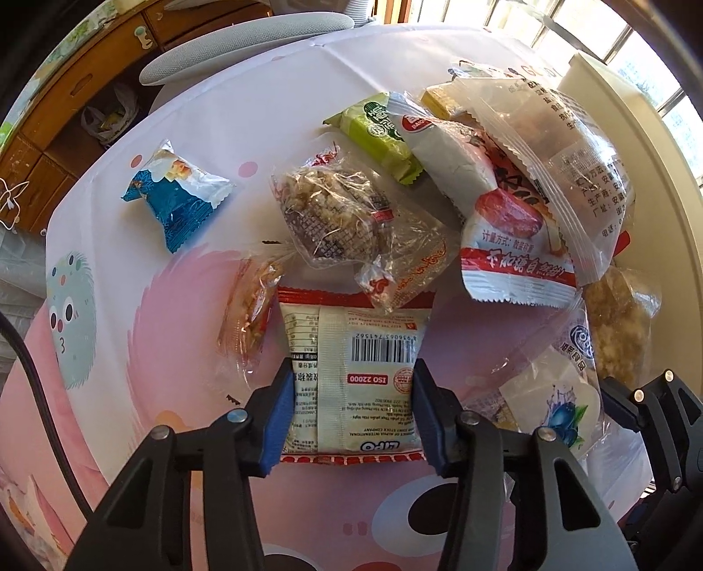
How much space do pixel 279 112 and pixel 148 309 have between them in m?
0.154

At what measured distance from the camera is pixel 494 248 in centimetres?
8.4

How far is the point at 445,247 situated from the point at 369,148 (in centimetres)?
7.3

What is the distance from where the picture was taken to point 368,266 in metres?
0.109

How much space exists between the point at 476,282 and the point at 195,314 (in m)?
0.134

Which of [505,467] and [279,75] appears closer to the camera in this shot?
[505,467]

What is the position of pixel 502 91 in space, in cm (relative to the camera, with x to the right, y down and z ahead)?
(6.6, -9.0, 7.8)

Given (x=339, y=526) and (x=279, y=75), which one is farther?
(x=279, y=75)

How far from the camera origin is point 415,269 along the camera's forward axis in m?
0.110

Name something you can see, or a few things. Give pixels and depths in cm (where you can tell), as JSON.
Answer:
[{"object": "large clear bag", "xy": [558, 145]}, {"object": "pink cartoon tablecloth", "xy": [131, 330], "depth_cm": 12.7}, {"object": "blue packet", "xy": [175, 197], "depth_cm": 11.9}, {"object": "green packet", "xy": [377, 131], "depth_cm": 13.0}, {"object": "red-white packet", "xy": [505, 245], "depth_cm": 8.4}]

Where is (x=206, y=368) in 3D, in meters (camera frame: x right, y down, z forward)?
(-0.076, 0.037, 0.125)

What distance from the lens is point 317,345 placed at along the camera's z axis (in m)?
0.110

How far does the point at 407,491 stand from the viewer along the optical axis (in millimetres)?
117

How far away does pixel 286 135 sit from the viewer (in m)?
0.146

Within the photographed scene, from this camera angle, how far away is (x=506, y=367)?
12.7cm

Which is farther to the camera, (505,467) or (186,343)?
(186,343)

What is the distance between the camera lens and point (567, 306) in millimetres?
109

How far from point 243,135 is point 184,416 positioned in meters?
0.178
